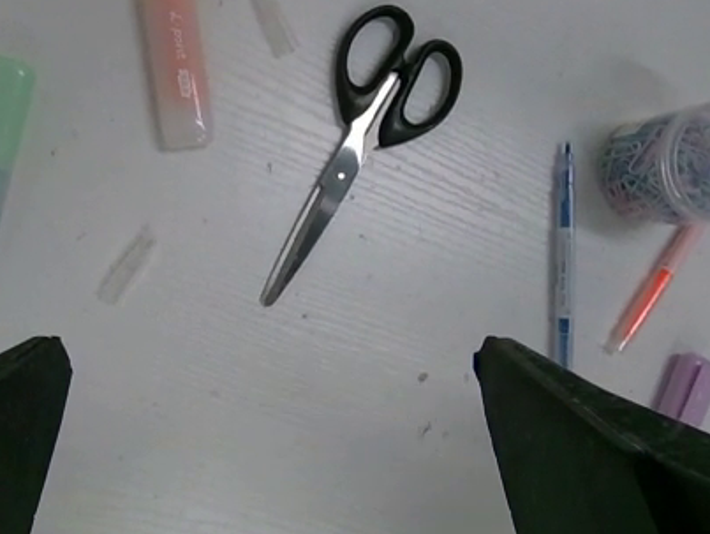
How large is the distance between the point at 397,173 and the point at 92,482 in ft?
0.67

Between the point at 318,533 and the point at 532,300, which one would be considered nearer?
the point at 318,533

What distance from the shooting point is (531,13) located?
0.37 metres

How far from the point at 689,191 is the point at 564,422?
28.1cm

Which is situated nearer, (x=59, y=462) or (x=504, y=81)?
(x=59, y=462)

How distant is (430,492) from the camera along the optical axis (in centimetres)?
35.7

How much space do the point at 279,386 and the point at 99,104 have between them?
0.15 meters

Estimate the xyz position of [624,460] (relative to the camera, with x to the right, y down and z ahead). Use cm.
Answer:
(3.4, 2.4, 8.8)

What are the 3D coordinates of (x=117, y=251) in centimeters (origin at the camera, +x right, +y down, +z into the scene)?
(-10.7, -0.7, 30.3)

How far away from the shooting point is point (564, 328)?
0.38 metres

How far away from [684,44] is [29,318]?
0.38m

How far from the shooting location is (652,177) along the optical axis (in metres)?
0.35

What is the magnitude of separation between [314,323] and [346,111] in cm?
10.3

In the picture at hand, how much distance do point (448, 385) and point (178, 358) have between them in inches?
5.45

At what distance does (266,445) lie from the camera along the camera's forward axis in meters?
0.33

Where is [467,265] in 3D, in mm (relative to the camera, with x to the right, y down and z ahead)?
(58, -1, 362)

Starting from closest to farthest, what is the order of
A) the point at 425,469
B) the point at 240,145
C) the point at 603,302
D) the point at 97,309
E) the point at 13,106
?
the point at 13,106, the point at 97,309, the point at 240,145, the point at 425,469, the point at 603,302

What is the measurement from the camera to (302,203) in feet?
1.09

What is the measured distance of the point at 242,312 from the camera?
0.32 metres

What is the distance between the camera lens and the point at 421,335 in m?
0.35

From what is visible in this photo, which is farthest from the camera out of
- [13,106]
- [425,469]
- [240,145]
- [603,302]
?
[603,302]

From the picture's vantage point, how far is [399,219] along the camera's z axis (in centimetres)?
34.9

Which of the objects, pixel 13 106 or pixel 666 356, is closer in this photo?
pixel 13 106
